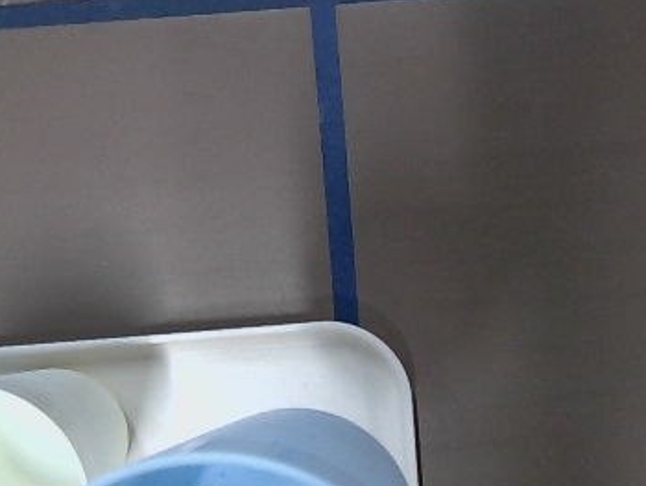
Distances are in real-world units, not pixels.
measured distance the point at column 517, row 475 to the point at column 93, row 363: 18.5 cm
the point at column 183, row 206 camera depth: 35.7 cm
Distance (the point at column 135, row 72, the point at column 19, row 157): 5.9 cm
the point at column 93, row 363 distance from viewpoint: 35.9 cm
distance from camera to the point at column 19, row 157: 35.9 cm
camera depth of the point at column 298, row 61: 35.1 cm
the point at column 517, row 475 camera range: 35.5 cm
